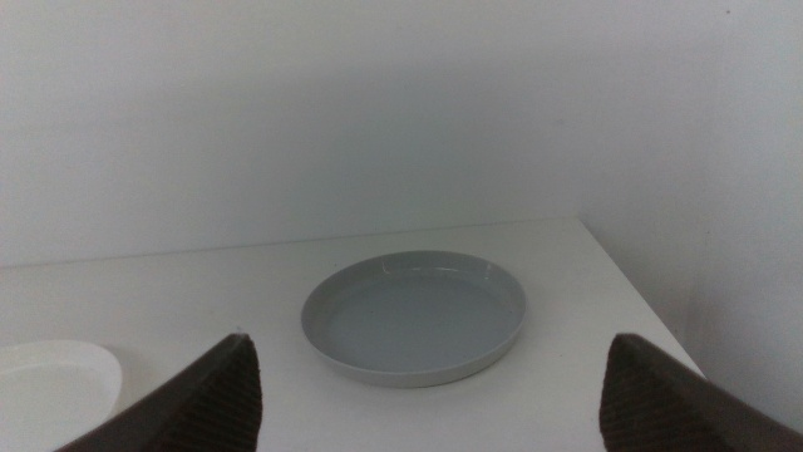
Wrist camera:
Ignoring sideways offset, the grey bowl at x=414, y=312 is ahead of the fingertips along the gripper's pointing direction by 33.6cm.
